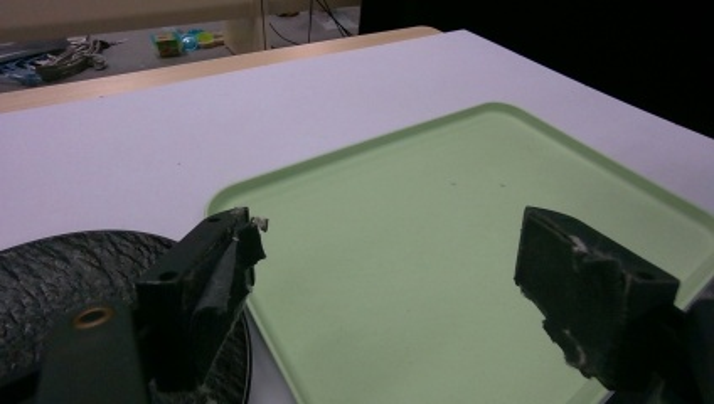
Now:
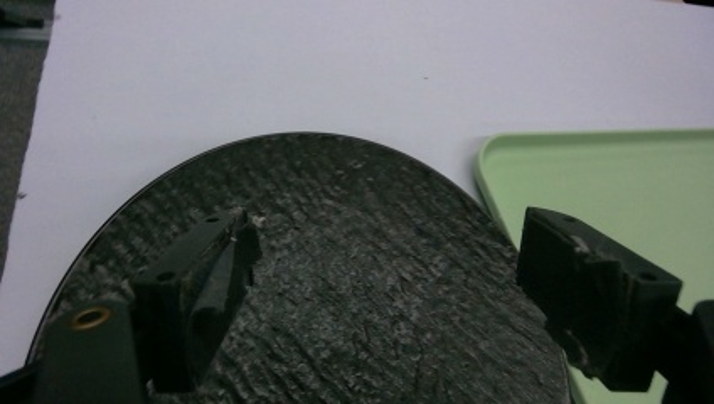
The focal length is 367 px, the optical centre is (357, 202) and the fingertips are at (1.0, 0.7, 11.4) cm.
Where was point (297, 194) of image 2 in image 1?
[18, 294]
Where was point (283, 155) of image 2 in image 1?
[1, 267]
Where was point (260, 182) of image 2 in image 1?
out of view
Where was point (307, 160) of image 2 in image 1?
[26, 265]
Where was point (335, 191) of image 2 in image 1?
[58, 280]
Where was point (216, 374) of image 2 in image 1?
out of view
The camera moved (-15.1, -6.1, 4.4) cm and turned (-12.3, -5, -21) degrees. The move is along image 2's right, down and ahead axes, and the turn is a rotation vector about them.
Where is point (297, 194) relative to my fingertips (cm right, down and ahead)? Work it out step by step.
Same point in image 1: (18, 294)
Lens distortion: small
With the camera's turn undone = (18, 294) rotated by (12.3, 5, 21) degrees = (75, 99)
Shift in x = 75 - 297 = -222 px
Pixels from centre = 75 - 357 = -282 px
Depth = (focal length * move right - pixels from centre * move ahead) / shift = (367 * (-15.1) - (-282) * 4.4) / (-222) = (-5541.7 - (-1240.8)) / (-222) = -4300.9 / (-222) = 19.4 cm
Right of the camera = (x - centre x) * depth / focal length = (297 - 357) * 19.4 / 367 = -3.2 cm
Down from the camera = (y - centre y) * depth / focal length = (194 - 202) * 19.4 / 367 = -0.4 cm
Offset = (right, down, depth) - fingertips = (-3.2, -0.4, 19.4) - (1.0, 0.7, 11.4) = (-4.2, -1.1, 8.0) cm
Between the fingers? no
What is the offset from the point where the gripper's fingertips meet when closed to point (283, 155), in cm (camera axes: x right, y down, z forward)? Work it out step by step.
Same point in image 1: (1, 267)
Lens distortion: small
With the camera's turn undone = (1, 267) rotated by (12.3, 5, 21) degrees = (65, 69)
Shift in x = 65 - 283 = -218 px
Pixels from centre = 65 - 357 = -292 px
Depth = (focal length * move right - pixels from centre * move ahead) / shift = (367 * (-15.1) - (-292) * 4.4) / (-218) = (-5541.7 - (-1284.8)) / (-218) = -4256.9 / (-218) = 19.5 cm
Right of the camera = (x - centre x) * depth / focal length = (283 - 357) * 19.5 / 367 = -3.9 cm
Down from the camera = (y - centre y) * depth / focal length = (155 - 202) * 19.5 / 367 = -2.5 cm
Offset = (right, down, depth) - fingertips = (-3.9, -2.5, 19.5) - (1.0, 0.7, 11.4) = (-4.9, -3.2, 8.1) cm
Between the fingers? no
